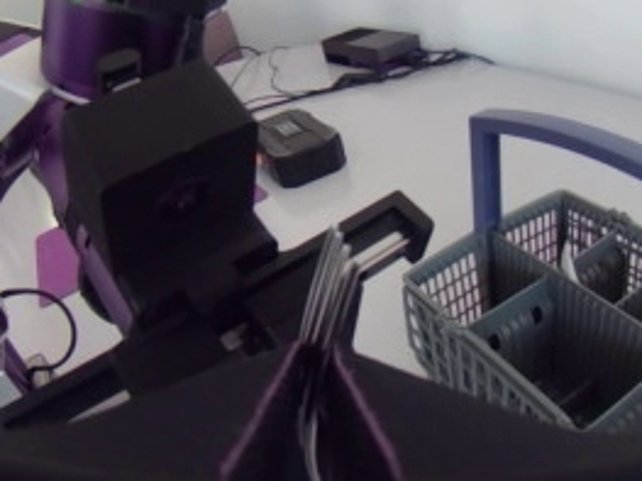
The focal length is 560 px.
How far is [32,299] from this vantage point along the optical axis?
68.9 cm

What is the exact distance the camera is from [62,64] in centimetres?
16.9

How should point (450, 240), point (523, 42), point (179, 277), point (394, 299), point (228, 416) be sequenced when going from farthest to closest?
point (523, 42) → point (450, 240) → point (394, 299) → point (179, 277) → point (228, 416)

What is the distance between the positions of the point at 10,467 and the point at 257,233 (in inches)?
5.05

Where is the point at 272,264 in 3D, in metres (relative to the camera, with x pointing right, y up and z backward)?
(-0.015, -0.007, -0.166)

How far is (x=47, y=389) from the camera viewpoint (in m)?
0.147

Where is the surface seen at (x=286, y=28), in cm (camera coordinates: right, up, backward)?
(-11.6, 71.9, -178.7)

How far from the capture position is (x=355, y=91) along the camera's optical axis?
3.476 ft

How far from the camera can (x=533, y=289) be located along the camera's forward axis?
1.064ft

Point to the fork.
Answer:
(328,299)

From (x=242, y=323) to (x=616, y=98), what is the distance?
0.804 meters

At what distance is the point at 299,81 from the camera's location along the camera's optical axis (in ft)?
3.954

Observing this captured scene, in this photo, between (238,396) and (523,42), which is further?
(523,42)

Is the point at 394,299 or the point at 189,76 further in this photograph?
the point at 394,299

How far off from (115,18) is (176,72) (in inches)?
1.71

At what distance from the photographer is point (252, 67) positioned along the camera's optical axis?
4.755ft

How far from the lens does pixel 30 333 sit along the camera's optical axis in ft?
2.045

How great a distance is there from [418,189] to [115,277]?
1.855 feet
